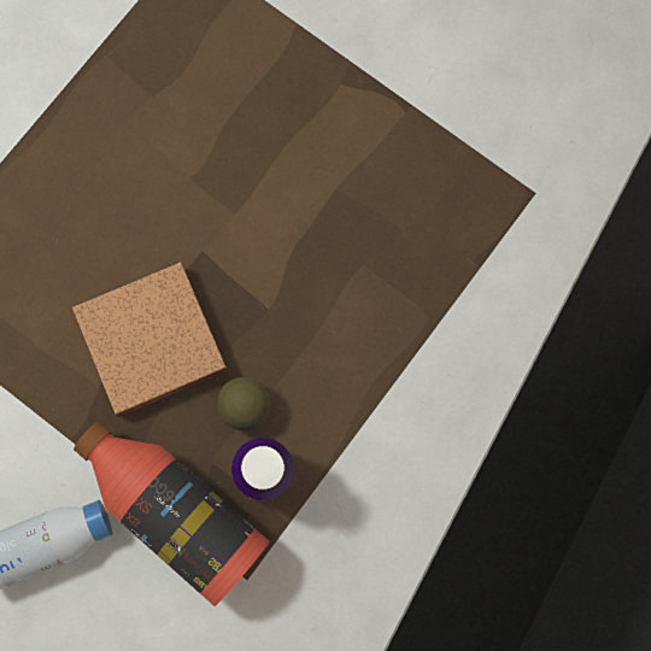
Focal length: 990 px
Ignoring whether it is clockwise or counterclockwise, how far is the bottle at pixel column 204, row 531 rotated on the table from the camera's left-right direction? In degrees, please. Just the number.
40
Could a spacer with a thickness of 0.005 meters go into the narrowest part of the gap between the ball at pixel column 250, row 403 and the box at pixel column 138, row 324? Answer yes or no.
yes
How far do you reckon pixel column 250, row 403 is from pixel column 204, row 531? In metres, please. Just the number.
0.105
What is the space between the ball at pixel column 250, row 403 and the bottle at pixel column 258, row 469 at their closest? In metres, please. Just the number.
0.011
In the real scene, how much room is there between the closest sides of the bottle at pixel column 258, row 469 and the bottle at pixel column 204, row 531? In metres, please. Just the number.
0.014
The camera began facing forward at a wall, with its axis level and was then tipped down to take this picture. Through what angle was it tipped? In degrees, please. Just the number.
79
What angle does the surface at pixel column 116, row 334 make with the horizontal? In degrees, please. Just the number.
0
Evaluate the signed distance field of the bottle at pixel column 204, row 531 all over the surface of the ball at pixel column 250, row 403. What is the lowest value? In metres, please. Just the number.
0.047
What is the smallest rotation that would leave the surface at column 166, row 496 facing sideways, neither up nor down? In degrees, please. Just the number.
75
